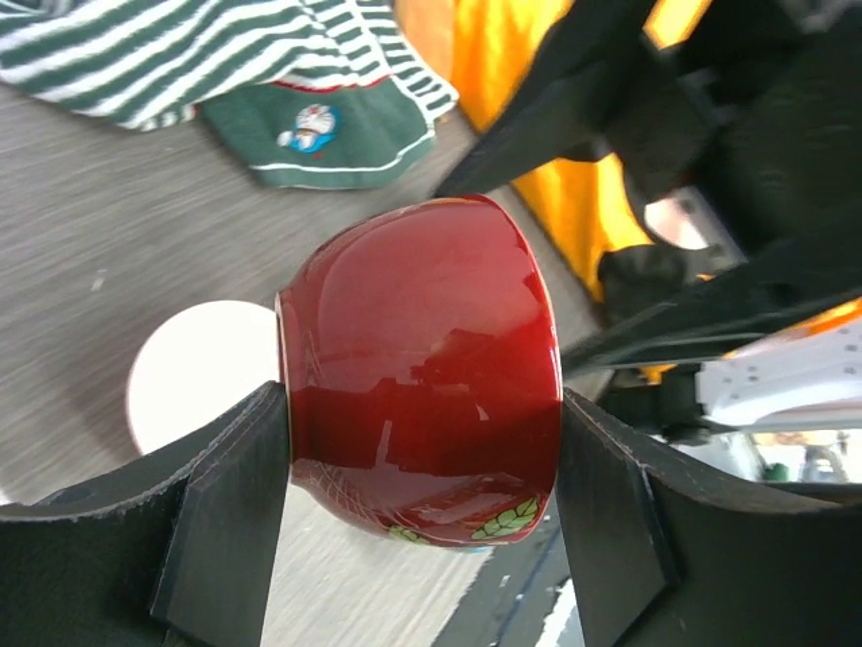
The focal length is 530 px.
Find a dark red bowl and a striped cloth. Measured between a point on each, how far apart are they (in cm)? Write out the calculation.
Dark red bowl: at (420, 353), depth ≈ 12.6 cm
Striped cloth: at (132, 64), depth ≈ 32.9 cm
Difference in the image plane ≈ 25.3 cm
Depth difference = 32.9 - 12.6 = 20.3 cm
Total distance = sqrt(difference in the image plane^2 + depth difference^2) = sqrt(25.3^2 + 20.3^2) = 32.4 cm
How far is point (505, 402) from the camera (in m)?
0.126
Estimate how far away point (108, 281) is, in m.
0.332
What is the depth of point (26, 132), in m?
0.317
